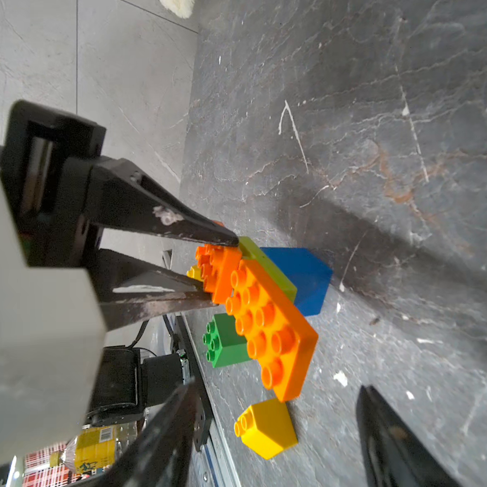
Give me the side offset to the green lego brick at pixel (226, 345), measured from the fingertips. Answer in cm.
4.6cm left, more or less.
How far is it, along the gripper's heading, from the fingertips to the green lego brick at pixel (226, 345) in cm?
Around 11.1cm to go.
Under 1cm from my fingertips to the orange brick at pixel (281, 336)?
no
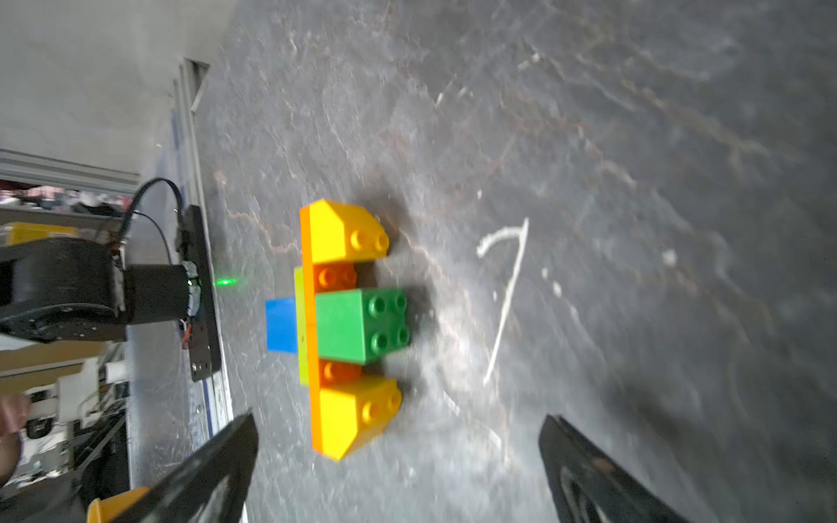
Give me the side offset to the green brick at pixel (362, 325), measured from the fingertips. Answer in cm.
2.0cm left, more or less.
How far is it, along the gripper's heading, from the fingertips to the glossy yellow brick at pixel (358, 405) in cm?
Around 3.5cm to go.
